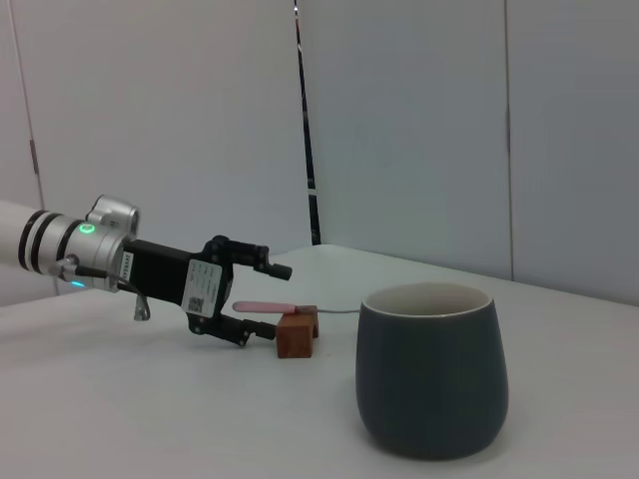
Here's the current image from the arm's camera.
[request] How far off is the surface at (452, 297) from whoever took this picture in inches? A rough figure will do.
[reply] approximately 16in
[request] Which is farther from the spot the photo was taken from, the surface at (149, 224) or the surface at (144, 345)?
[reply] the surface at (149, 224)
[request] Looking at this photo, what's the depth of the surface at (288, 321) in inches? A rough figure will do.
[reply] approximately 22in
[request] Range to the surface at (113, 264) in inches? A rough figure will do.
[reply] approximately 22in
[request] How far away from the viewer does the surface at (453, 292) sit in inches? A rough figure will do.
[reply] approximately 16in
[request] What is the depth value of the surface at (430, 212) in inches? A rough figure will do.
[reply] approximately 33in
[request] how far between the surface at (144, 345) and the surface at (452, 297)
In inches, please. A rough figure will do.
[reply] approximately 14in
